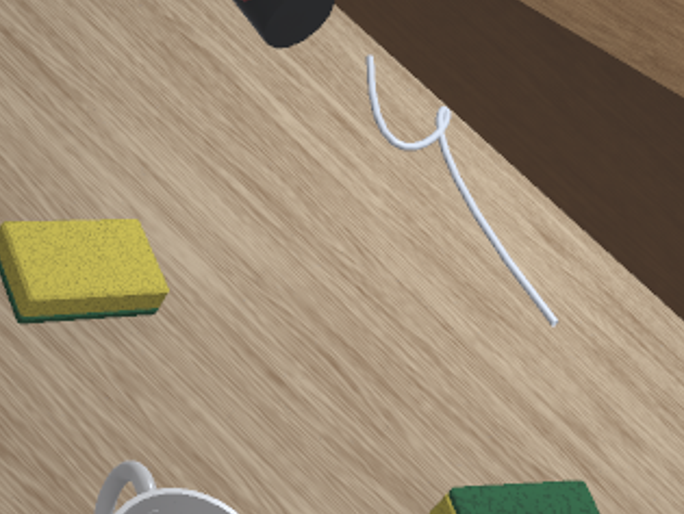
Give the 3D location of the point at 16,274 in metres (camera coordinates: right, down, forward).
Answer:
(-0.192, 0.010, 0.817)

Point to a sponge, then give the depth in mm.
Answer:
(79,270), 834 mm

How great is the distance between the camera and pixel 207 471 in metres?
0.811

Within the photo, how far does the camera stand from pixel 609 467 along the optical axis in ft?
3.197

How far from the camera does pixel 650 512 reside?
0.963 m

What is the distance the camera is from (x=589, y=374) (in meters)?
1.034

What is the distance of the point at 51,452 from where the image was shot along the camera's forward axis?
771 mm

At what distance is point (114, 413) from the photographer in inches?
31.82

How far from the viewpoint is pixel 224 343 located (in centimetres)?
88.5

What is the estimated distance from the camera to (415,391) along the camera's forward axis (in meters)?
0.936
